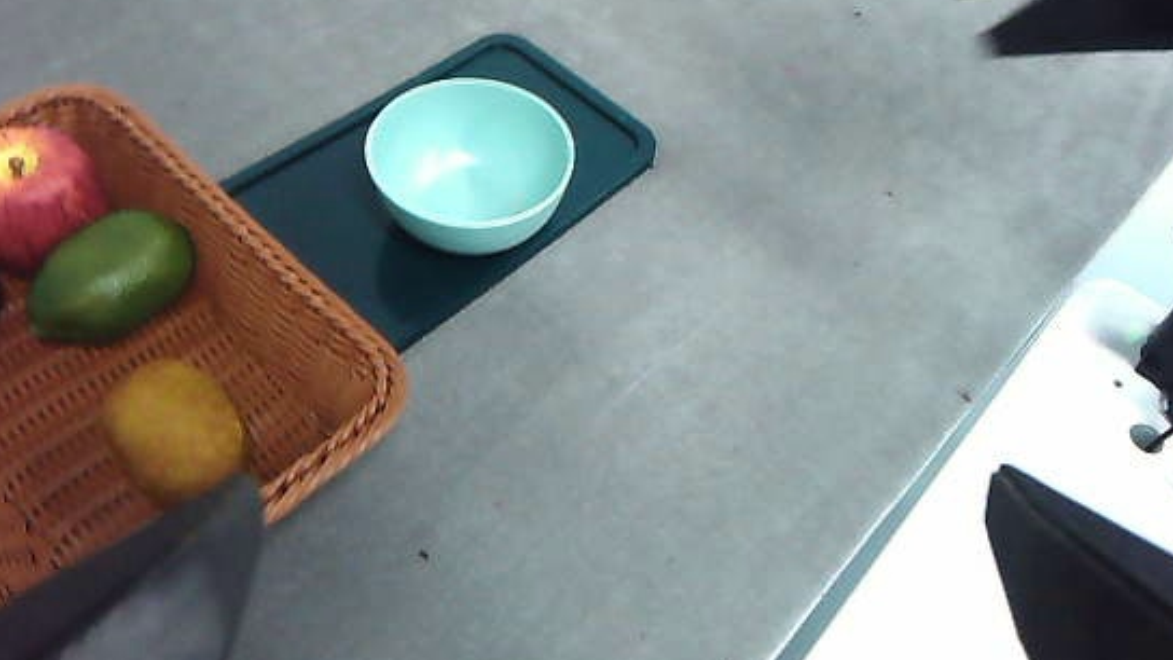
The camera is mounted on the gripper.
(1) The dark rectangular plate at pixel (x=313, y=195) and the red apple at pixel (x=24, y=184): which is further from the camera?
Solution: the dark rectangular plate
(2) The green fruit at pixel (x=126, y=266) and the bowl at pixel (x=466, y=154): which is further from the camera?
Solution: the bowl
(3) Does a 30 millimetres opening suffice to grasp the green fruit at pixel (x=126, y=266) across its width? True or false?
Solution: false
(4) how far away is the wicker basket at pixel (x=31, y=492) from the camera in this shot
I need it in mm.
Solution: 462 millimetres
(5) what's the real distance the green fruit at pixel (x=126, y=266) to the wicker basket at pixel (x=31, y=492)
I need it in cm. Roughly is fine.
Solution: 11 centimetres
